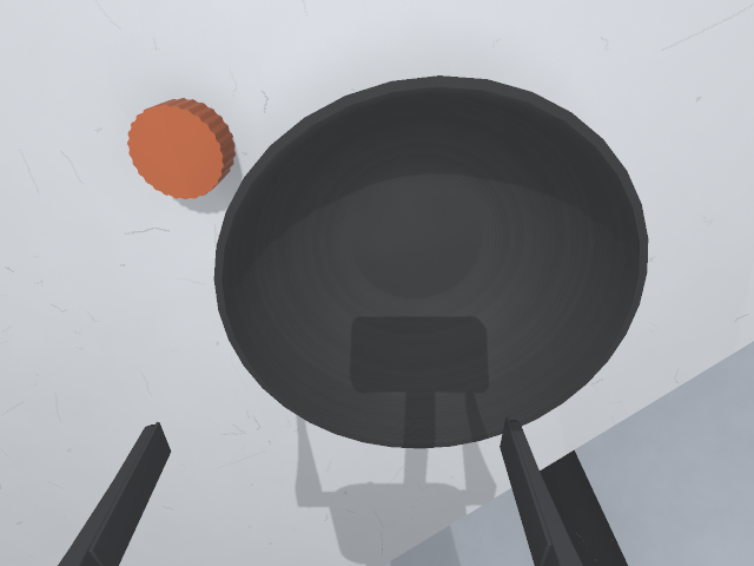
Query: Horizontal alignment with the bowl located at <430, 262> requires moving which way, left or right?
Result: right
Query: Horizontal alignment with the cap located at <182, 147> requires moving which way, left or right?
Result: left
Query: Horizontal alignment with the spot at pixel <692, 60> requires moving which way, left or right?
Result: right
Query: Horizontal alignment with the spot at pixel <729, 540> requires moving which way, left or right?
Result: right
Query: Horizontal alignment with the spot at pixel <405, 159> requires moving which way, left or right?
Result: right
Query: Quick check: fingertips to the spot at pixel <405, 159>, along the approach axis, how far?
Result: 4.5 in
